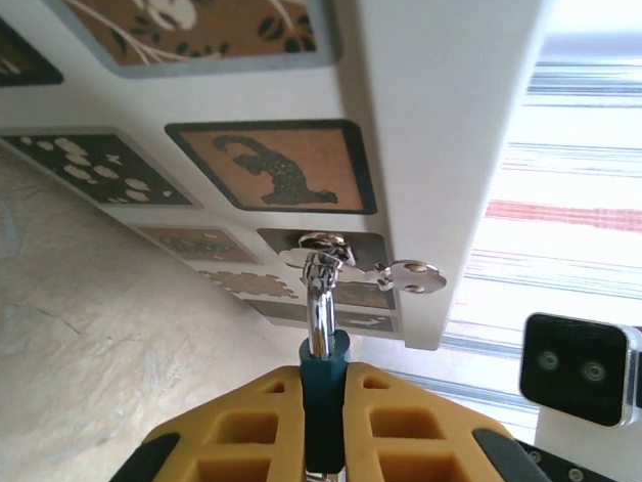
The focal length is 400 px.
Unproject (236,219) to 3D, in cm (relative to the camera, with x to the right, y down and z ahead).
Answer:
(-1.8, -0.5, 8.5)

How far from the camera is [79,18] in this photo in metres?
0.042

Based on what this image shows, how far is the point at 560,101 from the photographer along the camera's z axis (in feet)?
2.231

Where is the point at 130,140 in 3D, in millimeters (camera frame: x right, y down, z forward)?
(-31, -16, 63)

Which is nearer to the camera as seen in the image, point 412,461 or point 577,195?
point 412,461

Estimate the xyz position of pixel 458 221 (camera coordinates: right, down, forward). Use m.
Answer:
(0.024, -0.003, 0.069)

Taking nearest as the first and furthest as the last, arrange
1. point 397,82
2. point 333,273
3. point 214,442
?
1. point 397,82
2. point 214,442
3. point 333,273

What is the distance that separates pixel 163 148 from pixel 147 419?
10.7cm

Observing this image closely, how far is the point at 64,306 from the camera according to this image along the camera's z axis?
0.318 ft

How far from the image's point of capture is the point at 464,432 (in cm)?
6.2

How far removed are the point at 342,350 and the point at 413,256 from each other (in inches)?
0.98

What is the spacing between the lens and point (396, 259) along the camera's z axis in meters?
0.088

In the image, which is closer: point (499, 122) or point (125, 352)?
point (499, 122)

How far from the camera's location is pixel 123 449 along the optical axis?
4.84 inches

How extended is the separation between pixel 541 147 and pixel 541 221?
129 mm

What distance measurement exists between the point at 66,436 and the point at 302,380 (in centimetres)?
6.8

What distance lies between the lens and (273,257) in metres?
0.103

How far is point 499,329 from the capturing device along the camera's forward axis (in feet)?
2.065

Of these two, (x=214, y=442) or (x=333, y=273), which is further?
(x=333, y=273)

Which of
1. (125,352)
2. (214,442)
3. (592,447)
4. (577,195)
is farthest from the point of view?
(577,195)

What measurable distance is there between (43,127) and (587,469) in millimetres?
205

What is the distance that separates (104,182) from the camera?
7.9 cm

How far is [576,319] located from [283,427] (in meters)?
0.164
